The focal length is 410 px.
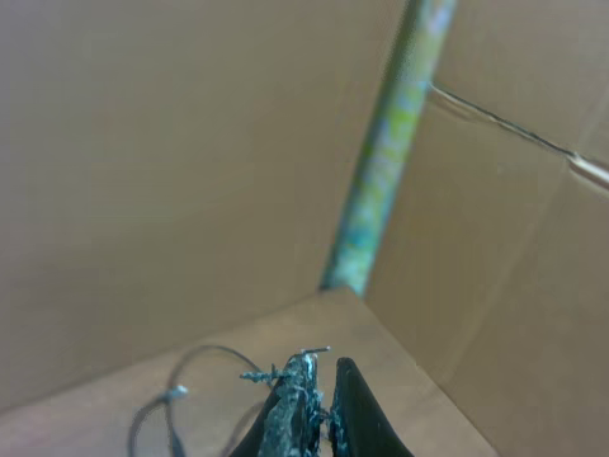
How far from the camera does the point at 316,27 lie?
443 millimetres

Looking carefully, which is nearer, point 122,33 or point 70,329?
point 122,33

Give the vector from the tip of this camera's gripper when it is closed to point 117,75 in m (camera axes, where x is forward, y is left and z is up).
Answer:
(0.274, 0.169, 0.168)

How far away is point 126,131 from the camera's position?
40.2 cm

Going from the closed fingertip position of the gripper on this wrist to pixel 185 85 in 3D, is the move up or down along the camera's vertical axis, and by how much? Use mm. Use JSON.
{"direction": "up", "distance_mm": 173}

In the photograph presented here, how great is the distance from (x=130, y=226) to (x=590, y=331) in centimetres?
52.9

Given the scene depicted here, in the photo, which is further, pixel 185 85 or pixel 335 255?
pixel 335 255

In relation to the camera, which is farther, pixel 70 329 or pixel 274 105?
pixel 70 329

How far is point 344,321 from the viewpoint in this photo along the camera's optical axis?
0.719 m

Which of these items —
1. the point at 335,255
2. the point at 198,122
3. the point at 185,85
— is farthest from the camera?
the point at 335,255

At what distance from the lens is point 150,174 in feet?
1.453

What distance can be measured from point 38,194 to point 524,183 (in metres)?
0.511

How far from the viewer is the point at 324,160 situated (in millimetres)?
575

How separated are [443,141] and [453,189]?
6.7 centimetres

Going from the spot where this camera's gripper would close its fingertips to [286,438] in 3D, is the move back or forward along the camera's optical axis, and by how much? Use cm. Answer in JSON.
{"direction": "back", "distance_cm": 3.5}

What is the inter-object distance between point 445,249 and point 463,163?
13.2 centimetres

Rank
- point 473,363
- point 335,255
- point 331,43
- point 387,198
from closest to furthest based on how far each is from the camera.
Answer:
point 331,43 < point 473,363 < point 387,198 < point 335,255

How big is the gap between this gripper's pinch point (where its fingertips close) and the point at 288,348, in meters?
0.590

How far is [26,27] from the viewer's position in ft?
1.038

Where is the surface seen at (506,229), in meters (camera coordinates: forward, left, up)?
(0.500, -0.254, -0.001)

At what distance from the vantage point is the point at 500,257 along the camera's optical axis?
1.694 feet

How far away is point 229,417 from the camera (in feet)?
1.857

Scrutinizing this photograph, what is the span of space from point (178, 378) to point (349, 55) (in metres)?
0.496

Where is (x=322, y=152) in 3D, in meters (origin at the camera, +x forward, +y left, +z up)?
(0.565, -0.026, 0.104)

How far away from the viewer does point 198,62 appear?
39.9cm

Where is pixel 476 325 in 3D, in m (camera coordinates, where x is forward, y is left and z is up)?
(0.576, -0.247, -0.139)

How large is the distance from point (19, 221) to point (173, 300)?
0.221 m
